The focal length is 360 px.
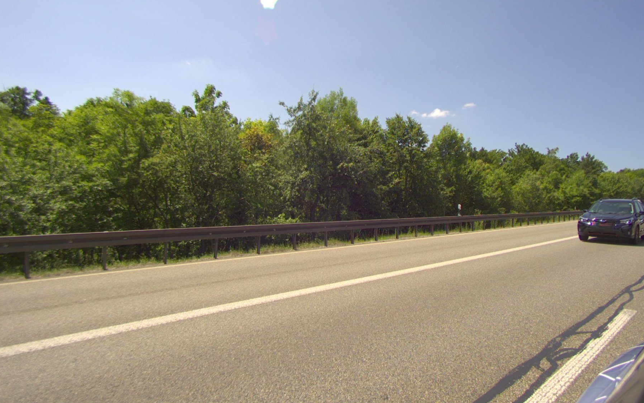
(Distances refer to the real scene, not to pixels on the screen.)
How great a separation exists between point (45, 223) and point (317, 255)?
12.8 m

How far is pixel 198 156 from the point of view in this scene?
1654 centimetres

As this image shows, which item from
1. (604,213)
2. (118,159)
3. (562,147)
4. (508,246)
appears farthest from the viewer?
(562,147)

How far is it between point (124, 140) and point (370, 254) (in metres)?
13.7

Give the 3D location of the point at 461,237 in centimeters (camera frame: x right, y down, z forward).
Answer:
(582, 143, 1480)

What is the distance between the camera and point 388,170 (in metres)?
27.0

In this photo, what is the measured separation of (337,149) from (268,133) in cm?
924

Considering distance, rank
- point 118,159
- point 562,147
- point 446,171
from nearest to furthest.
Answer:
point 118,159 → point 446,171 → point 562,147

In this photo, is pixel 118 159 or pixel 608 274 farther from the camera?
pixel 118 159

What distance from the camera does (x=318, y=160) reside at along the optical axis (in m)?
22.1

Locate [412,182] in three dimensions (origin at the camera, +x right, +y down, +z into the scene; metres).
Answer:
(7.38, -1.50, 28.84)

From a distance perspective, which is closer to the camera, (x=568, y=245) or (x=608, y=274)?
(x=608, y=274)

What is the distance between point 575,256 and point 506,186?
2642 cm

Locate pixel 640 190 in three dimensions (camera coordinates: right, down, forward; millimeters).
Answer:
(63895, -2179, 70631)

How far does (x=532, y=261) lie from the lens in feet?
29.3

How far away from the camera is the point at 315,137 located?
23.7 metres

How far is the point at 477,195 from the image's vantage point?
3177 cm

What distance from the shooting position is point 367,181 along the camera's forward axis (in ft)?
72.7

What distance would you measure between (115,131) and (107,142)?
0.67 metres

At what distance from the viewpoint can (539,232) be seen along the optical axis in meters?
17.4

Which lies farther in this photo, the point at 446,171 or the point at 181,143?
the point at 446,171

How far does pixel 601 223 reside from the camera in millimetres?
13576

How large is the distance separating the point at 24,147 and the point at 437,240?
20855mm
